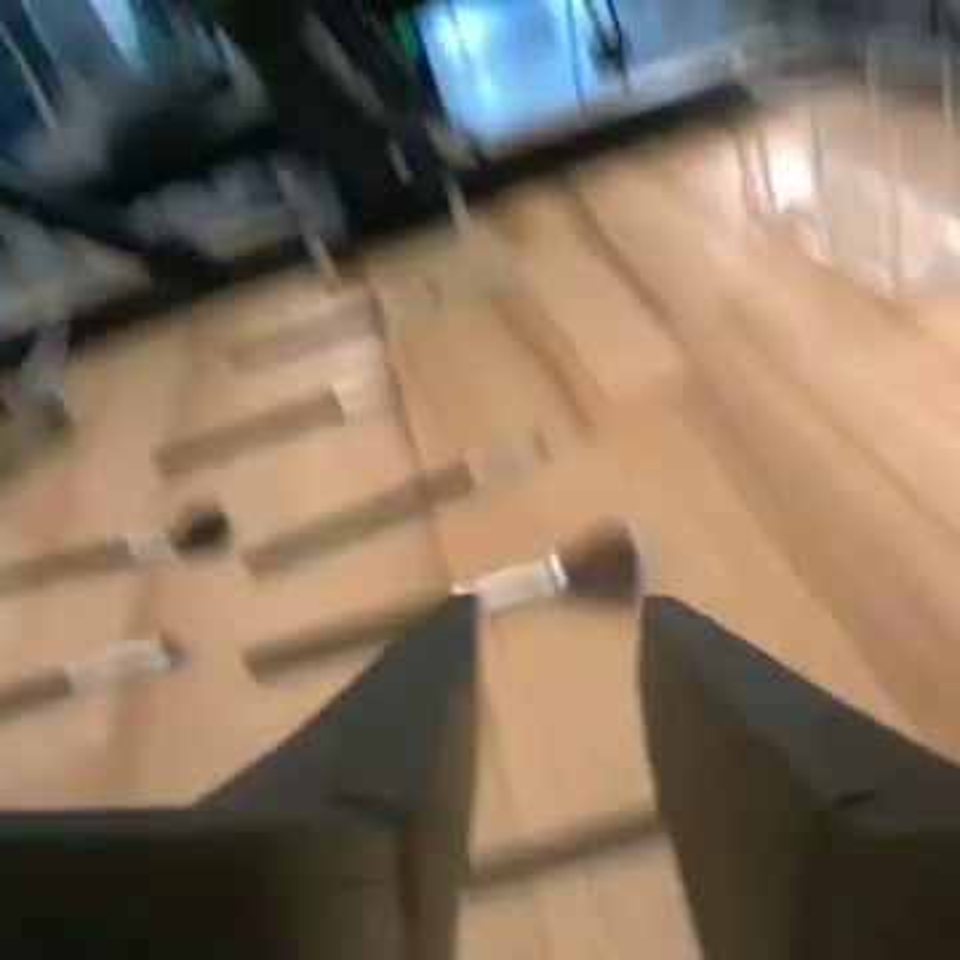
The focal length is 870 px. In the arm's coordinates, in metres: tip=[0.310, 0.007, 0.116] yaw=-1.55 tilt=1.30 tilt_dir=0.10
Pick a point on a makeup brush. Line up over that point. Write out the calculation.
Makeup brush: pixel (156, 545)
Where the gripper would land: below the image
Gap right in the image ≈ -0.211 m
Gap up in the image ≈ 0.231 m
Image right, in the arm's axes = (cos(yaw), sin(yaw)) = (cos(-1.55), sin(-1.55)) = (0.021, -1.000)
Image up, in the arm's axes = (-sin(yaw), cos(yaw)) = (1.000, 0.021)
Move = gap right × image right + gap up × image up = -0.211 × (0.021, -1.000) + 0.231 × (1.000, 0.021) = (0.227, 0.216) m
Goal = tip + move = (0.310, 0.007) + (0.227, 0.216) = (0.537, 0.223) m
Distance to move = √(0.227² + 0.216²) = 0.313 m
Already lined up (within 0.02 m)? 0.313 ≥ 0.02, so no
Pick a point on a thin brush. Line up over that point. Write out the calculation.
Thin brush: pixel (494, 465)
Where the gripper would land: below the image
Gap right in the image ≈ -0.046 m
Gap up in the image ≈ 0.235 m
Image right, in the arm's axes = (cos(yaw), sin(yaw)) = (cos(-1.55), sin(-1.55)) = (0.021, -1.000)
Image up, in the arm's axes = (-sin(yaw), cos(yaw)) = (1.000, 0.021)
Move = gap right × image right + gap up × image up = -0.046 × (0.021, -1.000) + 0.235 × (1.000, 0.021) = (0.234, 0.051) m
Goal = tip + move = (0.310, 0.007) + (0.234, 0.051) = (0.544, 0.058) m
Distance to move = √(0.234² + 0.051²) = 0.239 m
Already lined up (within 0.02 m)? 0.239 ≥ 0.02, so no
